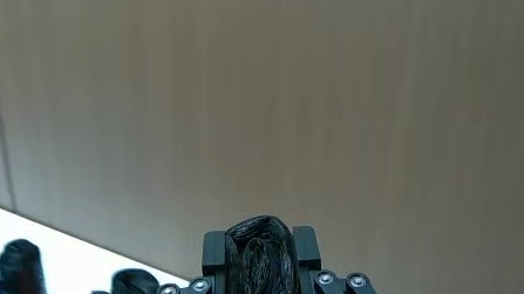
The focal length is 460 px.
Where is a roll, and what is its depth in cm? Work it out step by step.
Position in the image: (257, 268)
Edge pixels: (226, 279), (298, 277)
Span in the image = sqrt((298 - 226)**2 + (279 - 277)**2) = 72 px
Actual span ~ 2.2 cm
Distance from the camera = focal length * actual span / span in the image = 460 * 2.2 / 72 = 14.1 cm
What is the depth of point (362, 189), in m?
0.456
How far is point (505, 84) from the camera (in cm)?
36.9
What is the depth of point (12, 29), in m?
0.609
